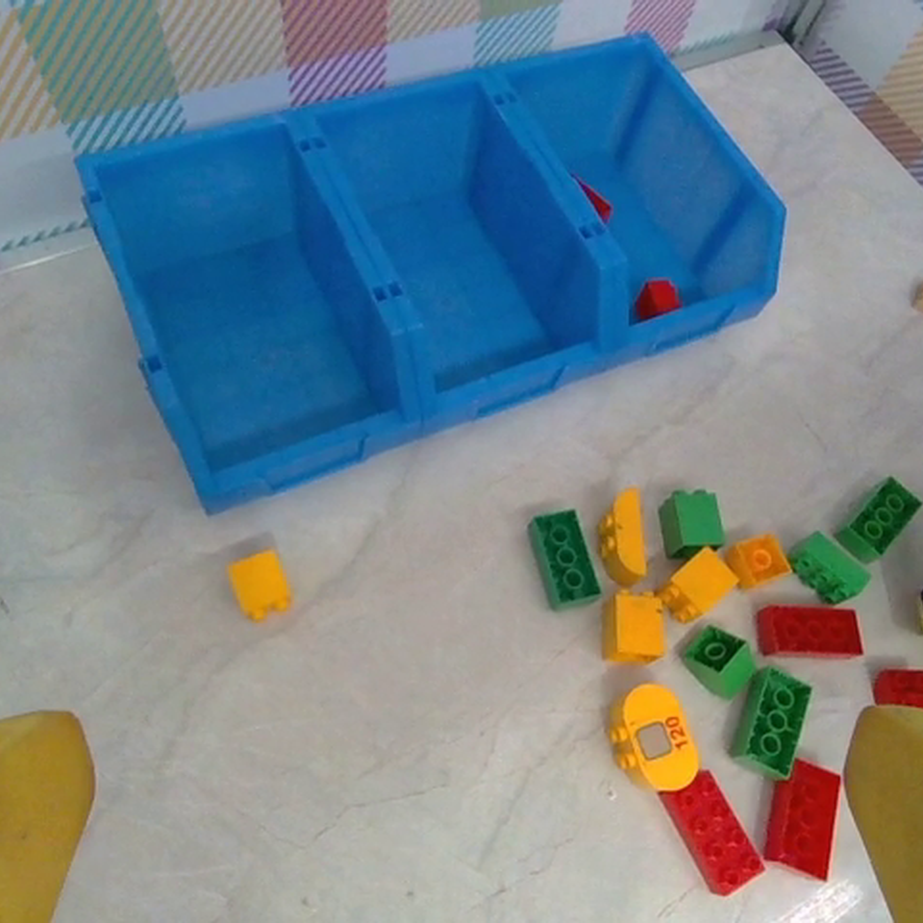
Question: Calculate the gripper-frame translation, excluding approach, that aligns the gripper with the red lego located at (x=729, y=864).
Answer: right 16.2 centimetres and down 34.1 centimetres

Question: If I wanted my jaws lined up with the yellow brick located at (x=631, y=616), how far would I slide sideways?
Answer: right 11.2 centimetres

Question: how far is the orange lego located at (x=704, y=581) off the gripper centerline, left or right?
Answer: right 16.5 centimetres

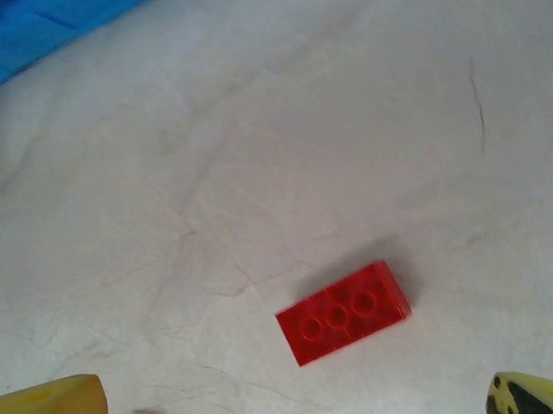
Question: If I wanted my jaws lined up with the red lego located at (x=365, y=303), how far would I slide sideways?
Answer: right 3.6 centimetres

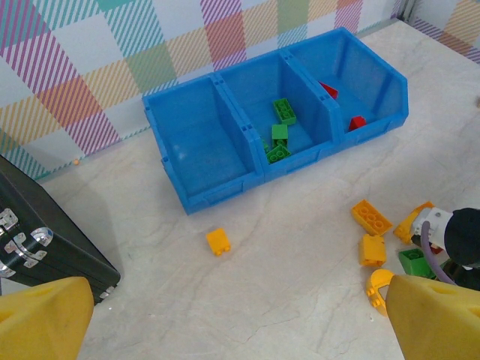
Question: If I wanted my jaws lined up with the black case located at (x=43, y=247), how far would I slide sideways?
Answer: left 21.2 centimetres

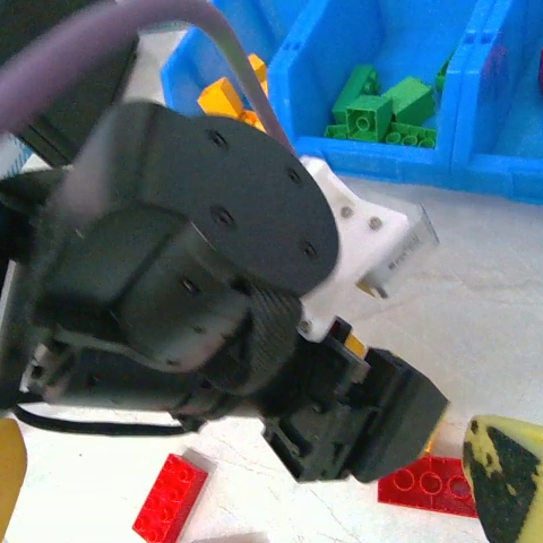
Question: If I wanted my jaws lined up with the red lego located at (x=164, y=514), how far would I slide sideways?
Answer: left 5.8 centimetres

